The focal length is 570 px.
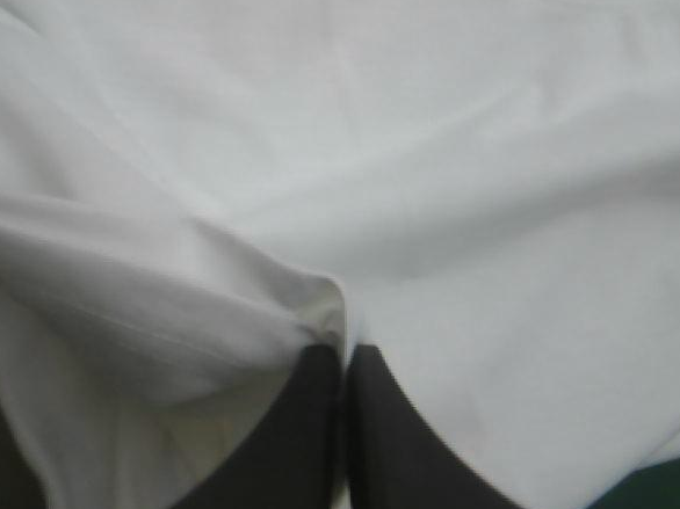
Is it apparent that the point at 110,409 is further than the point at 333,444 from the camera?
Yes

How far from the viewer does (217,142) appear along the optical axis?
172 mm

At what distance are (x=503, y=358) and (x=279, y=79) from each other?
11.7 cm

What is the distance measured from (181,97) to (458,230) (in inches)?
3.80

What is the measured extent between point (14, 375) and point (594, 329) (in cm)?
18.3

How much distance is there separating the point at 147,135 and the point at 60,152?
0.079 ft

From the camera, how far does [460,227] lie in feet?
0.618

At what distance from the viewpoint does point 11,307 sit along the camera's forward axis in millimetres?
153

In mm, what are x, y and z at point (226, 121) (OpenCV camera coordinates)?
(-34, -41, 174)

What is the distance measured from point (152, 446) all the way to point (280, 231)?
6.9cm

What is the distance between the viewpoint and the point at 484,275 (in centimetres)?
19.6

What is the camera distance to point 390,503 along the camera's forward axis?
0.216 ft

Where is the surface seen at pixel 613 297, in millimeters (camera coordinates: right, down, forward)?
(98, 15, 208)

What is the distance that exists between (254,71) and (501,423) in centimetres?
13.8

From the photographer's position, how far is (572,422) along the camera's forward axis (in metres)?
0.197

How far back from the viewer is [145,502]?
16.1 cm

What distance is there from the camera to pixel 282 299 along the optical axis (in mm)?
163

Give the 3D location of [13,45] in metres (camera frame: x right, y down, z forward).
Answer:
(-0.088, -0.057, 0.155)

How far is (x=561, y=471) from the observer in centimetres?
19.3

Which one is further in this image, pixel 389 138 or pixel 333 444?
pixel 389 138
